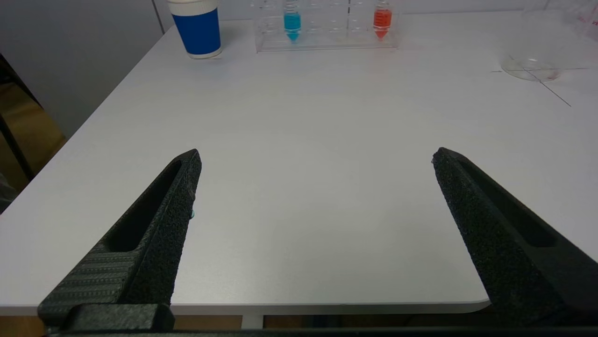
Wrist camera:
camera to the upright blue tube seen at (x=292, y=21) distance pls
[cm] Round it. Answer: About 50 cm from the camera.
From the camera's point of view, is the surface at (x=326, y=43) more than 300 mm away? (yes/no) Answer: yes
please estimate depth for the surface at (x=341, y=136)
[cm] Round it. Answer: Looks like 33 cm.
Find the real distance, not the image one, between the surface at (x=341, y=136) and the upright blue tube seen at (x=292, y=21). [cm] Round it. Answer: My estimate is 27 cm.
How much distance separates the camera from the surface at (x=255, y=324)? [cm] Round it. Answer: I'd say 22 cm.
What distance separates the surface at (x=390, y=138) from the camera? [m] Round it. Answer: It's roughly 0.33 m from the lens.
